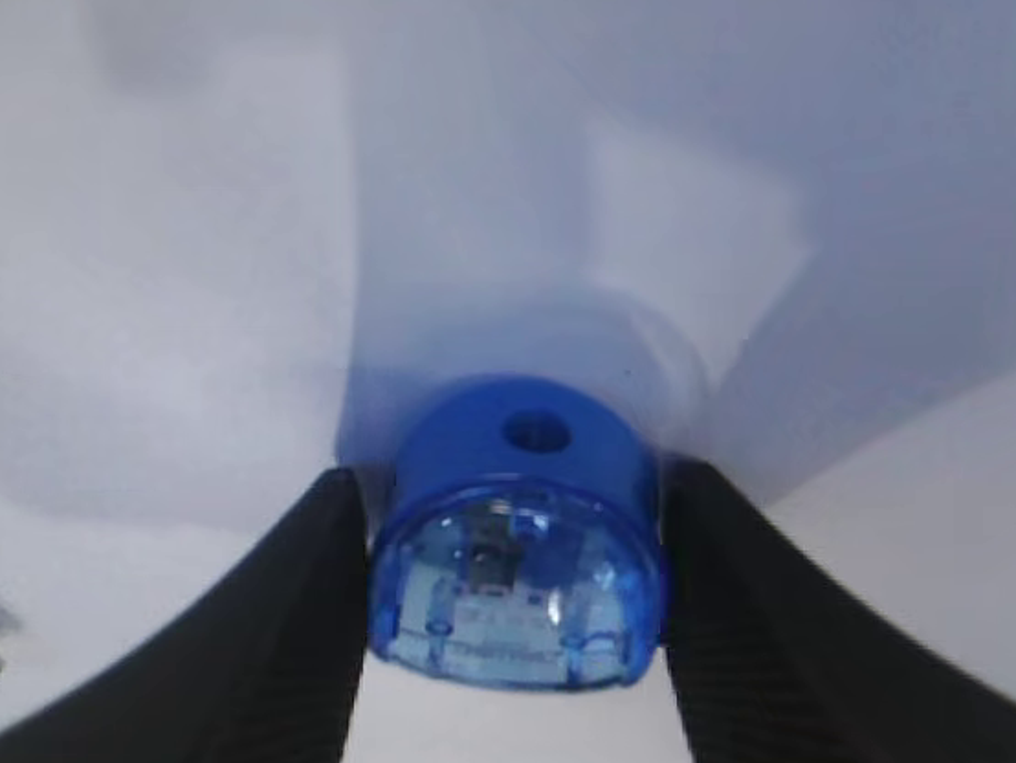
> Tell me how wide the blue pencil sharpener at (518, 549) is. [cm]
~3.3 cm.
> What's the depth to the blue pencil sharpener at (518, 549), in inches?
~4.0 in.
